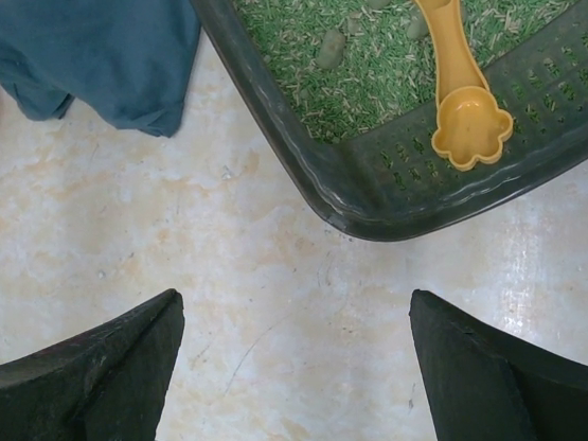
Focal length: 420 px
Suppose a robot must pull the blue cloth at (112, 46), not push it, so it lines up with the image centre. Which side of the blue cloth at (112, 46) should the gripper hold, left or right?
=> right
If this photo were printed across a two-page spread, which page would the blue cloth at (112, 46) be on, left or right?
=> left
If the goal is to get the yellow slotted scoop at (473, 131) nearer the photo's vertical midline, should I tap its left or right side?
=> right
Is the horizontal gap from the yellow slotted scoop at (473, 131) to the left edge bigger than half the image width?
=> yes
